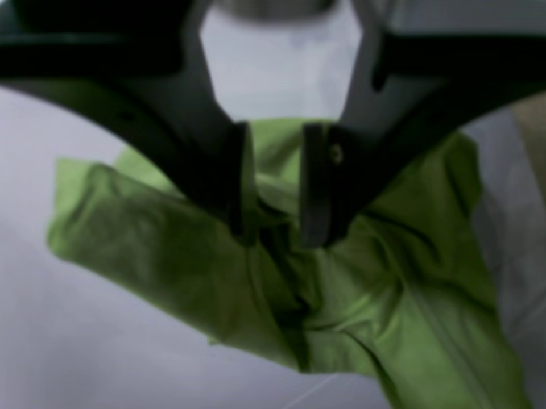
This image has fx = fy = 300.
[request] Distance, the point at [351, 41] to the point at [59, 374]? In cm, please.
[reply] approx 33.1 cm
[request] From the camera, how far is the point at [59, 374]? In cm, please.
[reply] 24.2 cm.
[request] Distance of the point at [252, 86] from the lens? In cm, please.
[reply] The camera is 21.1 cm from the point at [252, 86].
